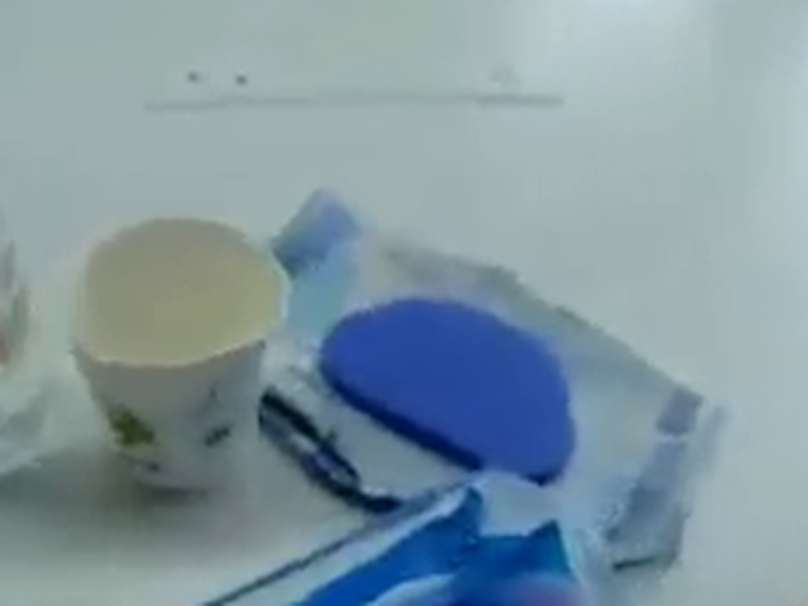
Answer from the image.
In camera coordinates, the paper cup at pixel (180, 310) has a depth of 22.4 cm.
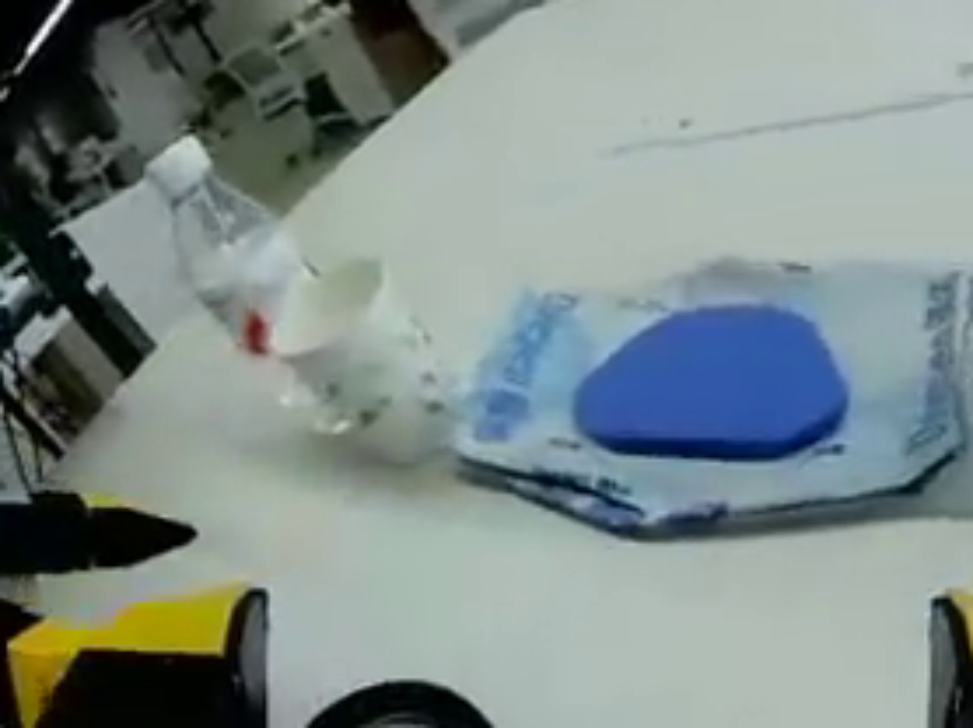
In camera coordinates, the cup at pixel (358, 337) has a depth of 29.7 cm.
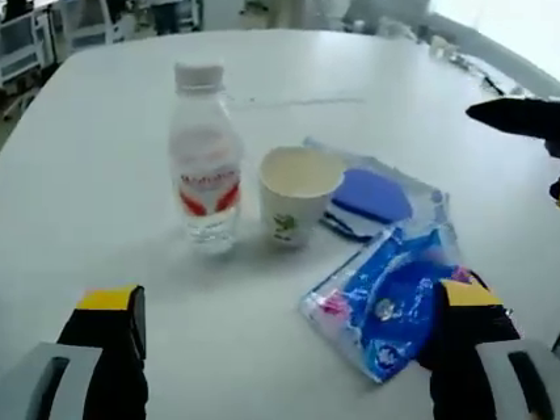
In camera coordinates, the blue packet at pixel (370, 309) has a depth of 19.2 cm.
